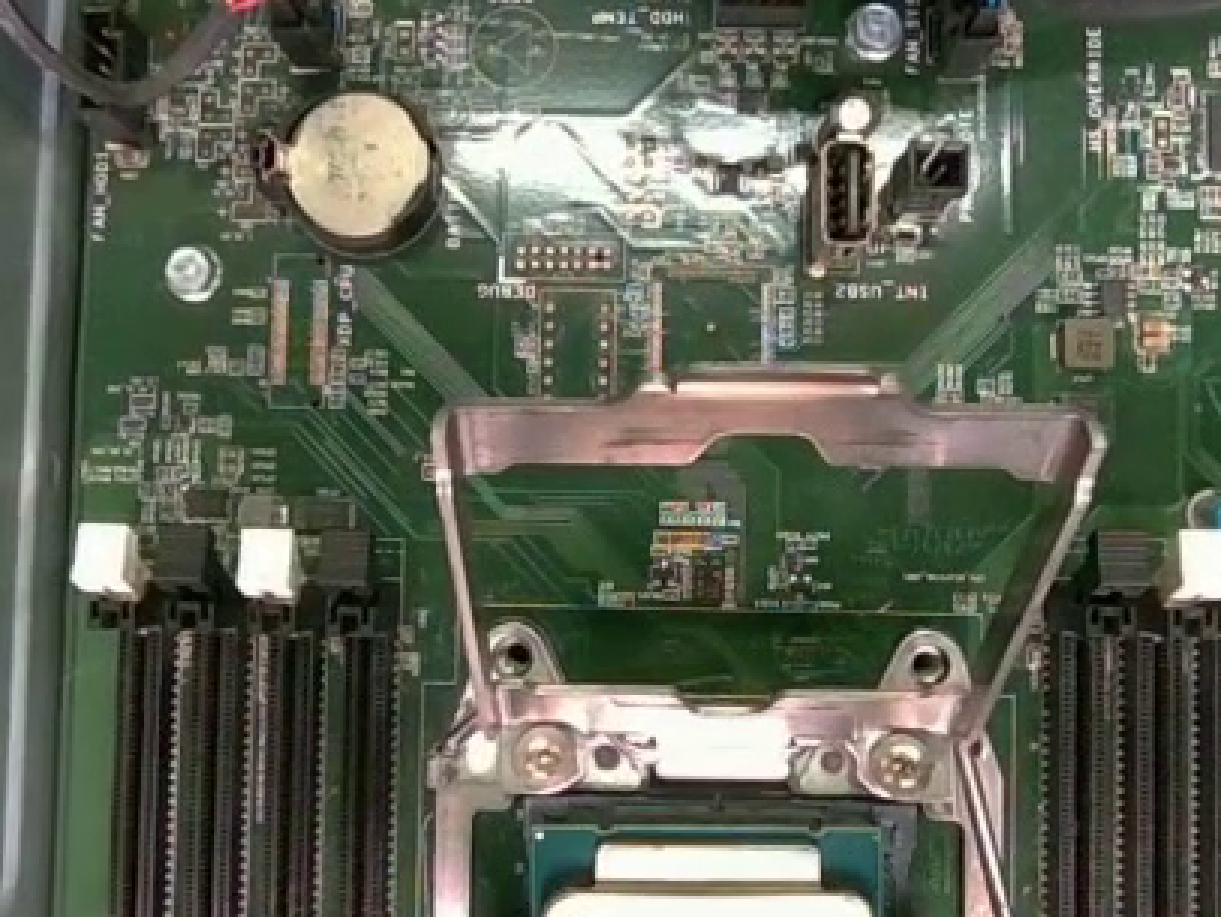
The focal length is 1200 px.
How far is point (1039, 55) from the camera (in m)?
0.17
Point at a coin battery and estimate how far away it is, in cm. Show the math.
Location: (350, 163)
Edges: (311, 109), (414, 238)
Size in the image = √((414 - 311)² + (238 - 109)²) = 165 px
Actual size ≈ 2.2 cm
Depth = focal length · actual size / size in the image = 1200 · 2.2 / 165 = 16.0 cm
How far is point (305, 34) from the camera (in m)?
0.16
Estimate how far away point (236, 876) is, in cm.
15.9
